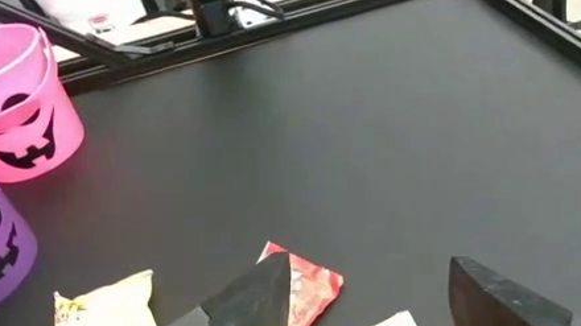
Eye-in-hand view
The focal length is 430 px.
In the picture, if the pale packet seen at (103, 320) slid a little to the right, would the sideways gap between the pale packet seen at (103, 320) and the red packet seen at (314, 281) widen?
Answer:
no
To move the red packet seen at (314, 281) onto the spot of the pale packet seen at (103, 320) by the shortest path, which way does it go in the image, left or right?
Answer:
left
